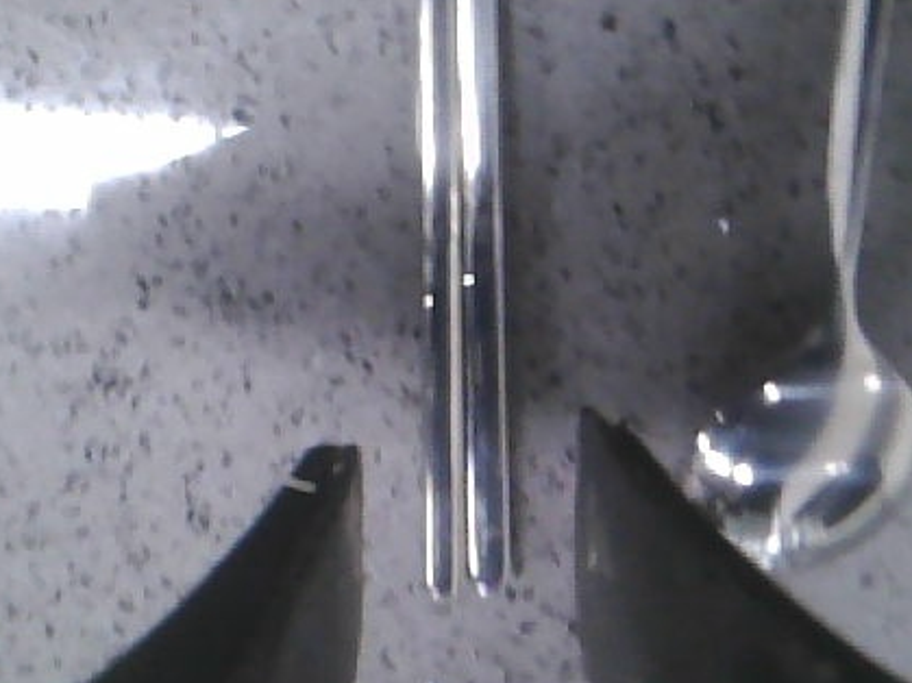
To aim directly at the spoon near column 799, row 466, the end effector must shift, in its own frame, down.
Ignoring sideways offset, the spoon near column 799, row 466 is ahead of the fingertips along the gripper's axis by 55 mm.
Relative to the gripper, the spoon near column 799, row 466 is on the right.
